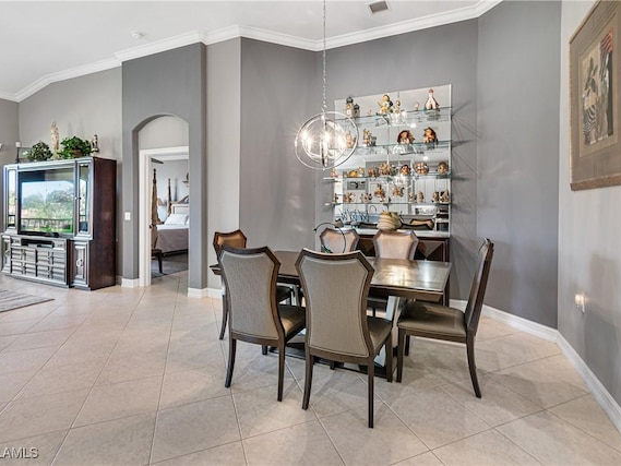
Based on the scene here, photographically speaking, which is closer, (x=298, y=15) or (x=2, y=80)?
(x=298, y=15)

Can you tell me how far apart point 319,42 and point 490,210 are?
3147 mm

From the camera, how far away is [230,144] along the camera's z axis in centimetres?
465

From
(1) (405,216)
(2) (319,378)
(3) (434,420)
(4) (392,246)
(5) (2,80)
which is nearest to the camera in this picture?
(3) (434,420)

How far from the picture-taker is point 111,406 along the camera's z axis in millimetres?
2187

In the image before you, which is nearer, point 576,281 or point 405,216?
point 576,281

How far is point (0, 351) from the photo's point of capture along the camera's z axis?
2992 millimetres

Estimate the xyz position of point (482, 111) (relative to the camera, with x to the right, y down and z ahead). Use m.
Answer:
(1.96, -1.38, 4.01)

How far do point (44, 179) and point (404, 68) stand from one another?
5704 millimetres

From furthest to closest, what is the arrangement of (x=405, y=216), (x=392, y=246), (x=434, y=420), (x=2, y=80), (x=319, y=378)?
(x=2, y=80) > (x=405, y=216) > (x=392, y=246) > (x=319, y=378) > (x=434, y=420)

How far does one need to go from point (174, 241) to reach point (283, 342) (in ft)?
21.4

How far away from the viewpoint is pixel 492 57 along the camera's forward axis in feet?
12.7

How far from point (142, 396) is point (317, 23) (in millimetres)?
4376

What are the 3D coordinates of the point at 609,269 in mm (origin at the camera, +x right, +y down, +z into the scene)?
(1854, 223, 2181)

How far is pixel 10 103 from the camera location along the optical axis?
665cm

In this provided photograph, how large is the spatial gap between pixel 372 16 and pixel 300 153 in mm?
1851

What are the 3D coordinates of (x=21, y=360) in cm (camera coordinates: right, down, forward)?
(-231, 102, 283)

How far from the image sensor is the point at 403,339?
2.48 meters

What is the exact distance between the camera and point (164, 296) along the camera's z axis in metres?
4.87

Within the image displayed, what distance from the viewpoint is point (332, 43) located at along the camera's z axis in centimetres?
478

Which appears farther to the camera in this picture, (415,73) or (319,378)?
(415,73)

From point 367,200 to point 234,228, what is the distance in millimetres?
1801

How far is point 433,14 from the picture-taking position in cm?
417
